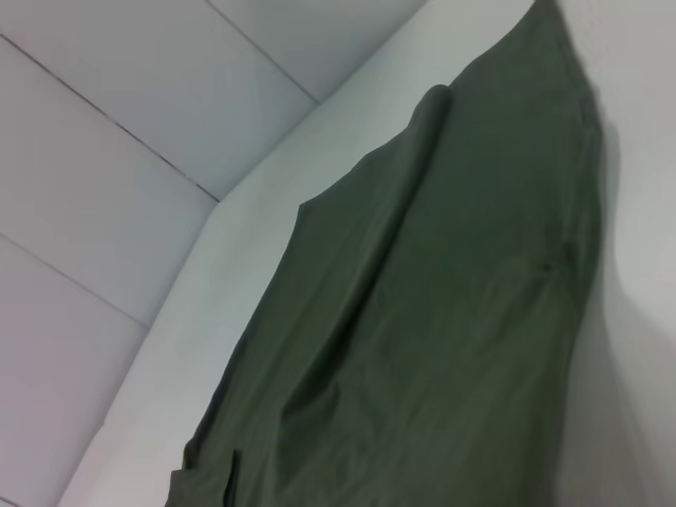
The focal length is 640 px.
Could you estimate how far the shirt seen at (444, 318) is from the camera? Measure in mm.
448 mm
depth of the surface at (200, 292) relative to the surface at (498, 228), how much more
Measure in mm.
643 mm
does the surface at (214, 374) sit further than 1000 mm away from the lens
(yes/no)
no
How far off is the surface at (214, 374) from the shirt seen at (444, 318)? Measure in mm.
414 mm
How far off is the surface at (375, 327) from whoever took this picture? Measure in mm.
515 mm
